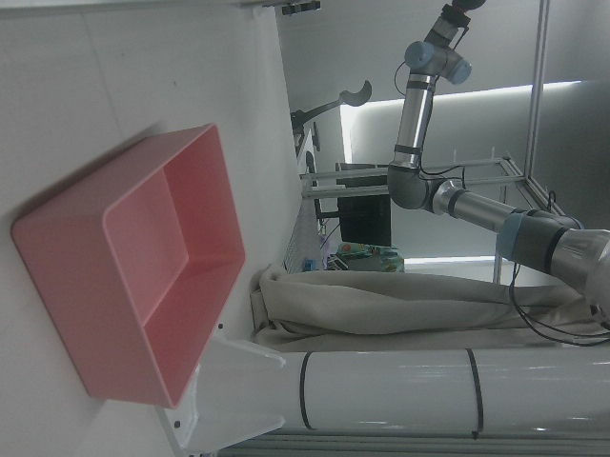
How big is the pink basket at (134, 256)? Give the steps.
Physical span ≈ 25.7 cm
Edges: (105, 165), (199, 357)
Span in pixels = sqrt((199 - 105)^2 + (357 - 165)^2) = 214 px
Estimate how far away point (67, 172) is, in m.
0.479
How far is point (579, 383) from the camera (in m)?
0.620
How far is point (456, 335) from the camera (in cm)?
106.2
